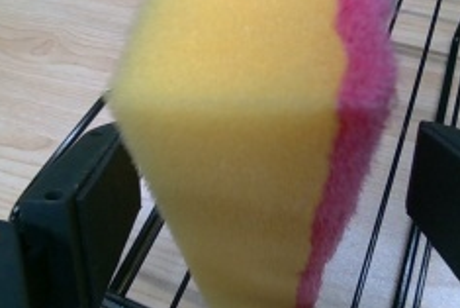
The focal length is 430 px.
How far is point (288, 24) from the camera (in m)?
0.047
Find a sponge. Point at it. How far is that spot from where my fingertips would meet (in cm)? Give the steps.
Where the fingertips would meet: pixel (273, 160), depth ≈ 11.2 cm
Sponge: pixel (251, 95), depth ≈ 4.4 cm
Ahead = object depth - fingertip depth = 4.4 - 11.2 = -6.8 cm
Right of the fingertips ≈ -0.8 cm
Down from the fingertips ≈ -1.1 cm
Total distance = √(ahead² + right² + down²) = √((-6.8)² + (-0.8)² + (-1.1)²) = 6.9 cm
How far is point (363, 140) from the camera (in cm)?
4.6
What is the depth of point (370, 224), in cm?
18.2
